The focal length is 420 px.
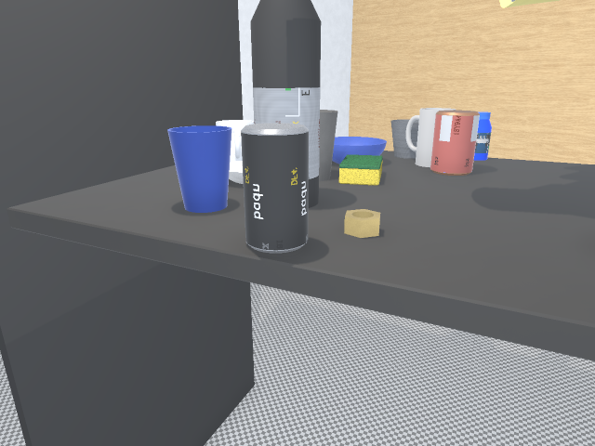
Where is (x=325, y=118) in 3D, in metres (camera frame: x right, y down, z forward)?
(0.046, -0.168, 0.677)

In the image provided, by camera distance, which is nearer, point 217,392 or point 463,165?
point 463,165

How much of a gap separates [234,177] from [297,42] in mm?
248

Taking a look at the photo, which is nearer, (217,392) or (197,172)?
(197,172)

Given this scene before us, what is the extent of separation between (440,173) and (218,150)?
1.419 ft

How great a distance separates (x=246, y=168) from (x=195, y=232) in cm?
11.9

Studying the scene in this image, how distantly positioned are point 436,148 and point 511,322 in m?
0.497

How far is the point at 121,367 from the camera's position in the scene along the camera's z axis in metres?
0.903

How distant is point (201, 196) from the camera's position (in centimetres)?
54.0

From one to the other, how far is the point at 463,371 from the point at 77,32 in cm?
156.1

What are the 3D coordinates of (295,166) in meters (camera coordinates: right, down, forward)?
(-0.002, -0.053, 0.396)

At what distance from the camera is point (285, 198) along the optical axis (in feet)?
1.314

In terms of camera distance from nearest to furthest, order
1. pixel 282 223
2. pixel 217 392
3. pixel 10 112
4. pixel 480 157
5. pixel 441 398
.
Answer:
pixel 282 223 → pixel 10 112 → pixel 480 157 → pixel 217 392 → pixel 441 398

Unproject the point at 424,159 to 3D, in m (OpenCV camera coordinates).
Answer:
(0.251, -0.126, 0.831)

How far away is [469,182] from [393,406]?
957 millimetres

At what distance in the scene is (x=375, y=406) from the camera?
4.550 ft

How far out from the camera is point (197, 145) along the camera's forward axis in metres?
0.512

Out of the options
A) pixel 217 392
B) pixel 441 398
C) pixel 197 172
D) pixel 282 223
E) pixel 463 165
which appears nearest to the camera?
pixel 282 223

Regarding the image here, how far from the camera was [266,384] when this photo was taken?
4.889 feet

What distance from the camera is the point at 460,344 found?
171.1cm

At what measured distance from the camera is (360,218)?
46.0 cm

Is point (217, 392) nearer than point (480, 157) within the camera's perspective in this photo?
No

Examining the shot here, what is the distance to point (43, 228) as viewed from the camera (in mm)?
551
